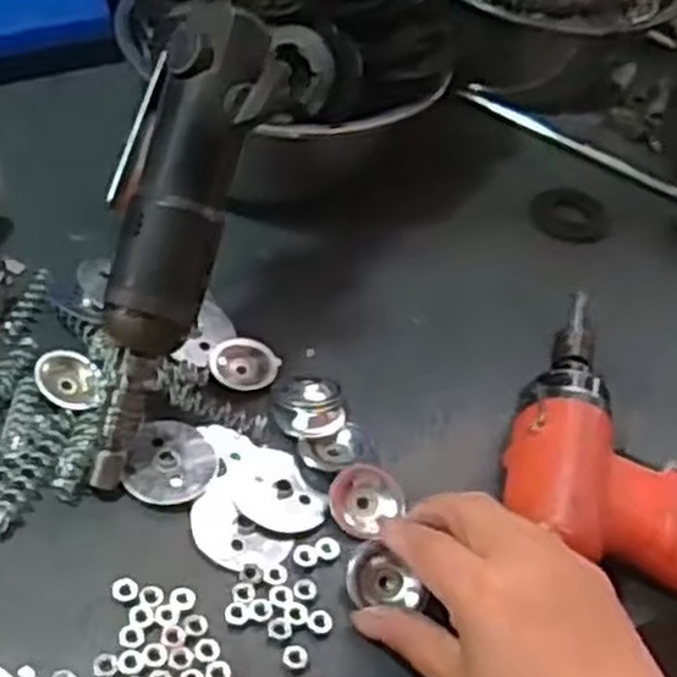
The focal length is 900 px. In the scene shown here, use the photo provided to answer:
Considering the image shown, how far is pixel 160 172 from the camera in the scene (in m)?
0.381

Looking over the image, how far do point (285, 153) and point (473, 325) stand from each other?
14.1 centimetres

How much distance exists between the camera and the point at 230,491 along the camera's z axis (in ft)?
1.320

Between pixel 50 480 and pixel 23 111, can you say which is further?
pixel 23 111

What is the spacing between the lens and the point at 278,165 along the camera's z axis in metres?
0.526

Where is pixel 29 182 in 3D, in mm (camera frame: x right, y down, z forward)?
(-185, -93, 534)

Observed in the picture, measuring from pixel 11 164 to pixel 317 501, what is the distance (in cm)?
29.3

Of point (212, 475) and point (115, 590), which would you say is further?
point (212, 475)

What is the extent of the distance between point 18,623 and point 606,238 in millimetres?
407

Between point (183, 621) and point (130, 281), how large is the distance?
0.467ft

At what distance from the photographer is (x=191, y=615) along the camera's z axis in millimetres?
355

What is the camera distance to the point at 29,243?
1.627 ft

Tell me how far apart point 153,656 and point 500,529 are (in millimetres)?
143

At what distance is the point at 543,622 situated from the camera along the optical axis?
0.313m

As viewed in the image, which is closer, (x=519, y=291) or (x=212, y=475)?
(x=212, y=475)

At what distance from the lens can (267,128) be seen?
1.649 ft

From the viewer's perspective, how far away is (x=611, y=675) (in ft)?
0.995

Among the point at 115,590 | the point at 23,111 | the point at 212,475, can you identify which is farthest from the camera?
the point at 23,111

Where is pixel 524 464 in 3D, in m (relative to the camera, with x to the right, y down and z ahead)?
(0.080, 0.058, 0.417)

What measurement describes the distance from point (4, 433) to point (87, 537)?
6.4 cm

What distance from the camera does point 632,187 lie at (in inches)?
24.87

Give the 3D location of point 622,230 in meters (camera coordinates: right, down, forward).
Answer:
(0.161, -0.059, 0.589)

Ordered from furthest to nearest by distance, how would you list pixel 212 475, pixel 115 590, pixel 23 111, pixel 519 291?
pixel 23 111
pixel 519 291
pixel 212 475
pixel 115 590
